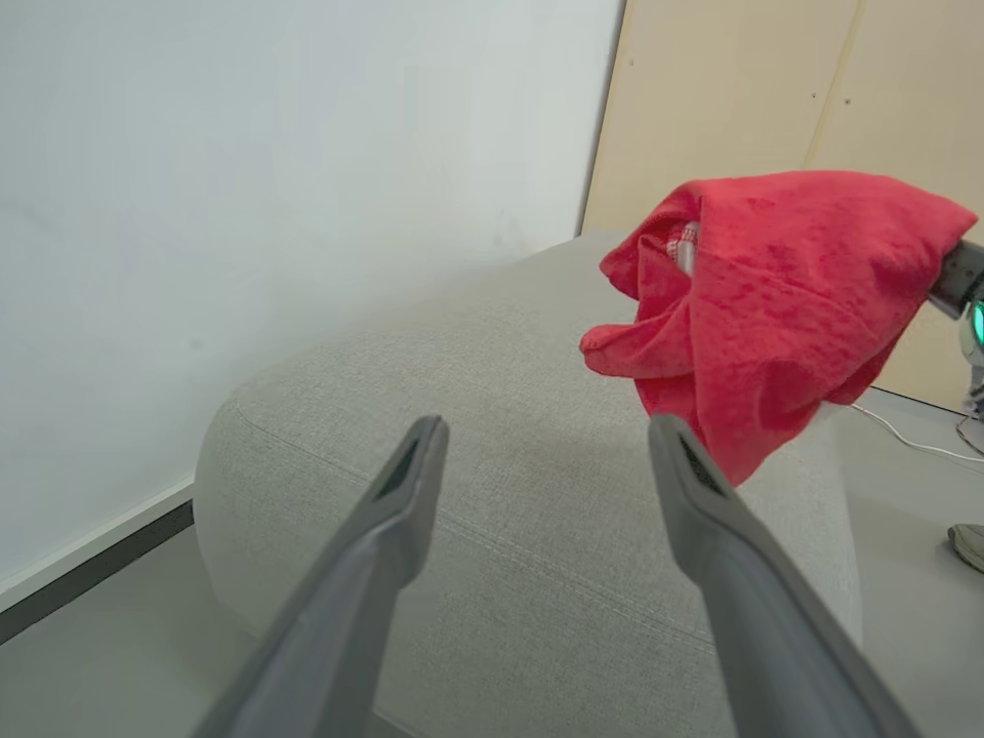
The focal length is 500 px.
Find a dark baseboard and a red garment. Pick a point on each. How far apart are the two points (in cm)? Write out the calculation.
Dark baseboard: pixel (68, 585), depth ≈ 55.7 cm
Red garment: pixel (761, 336), depth ≈ 19.5 cm
Difference in the image plane ≈ 68.0 cm
Depth difference = 55.7 - 19.5 = 36.2 cm
Straight-line distance = √(difference in the image plane² + depth difference²) = √(68.0² + 36.2²) = 77.0 cm
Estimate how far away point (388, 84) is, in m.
0.746
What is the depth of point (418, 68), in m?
0.788
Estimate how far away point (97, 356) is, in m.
0.517
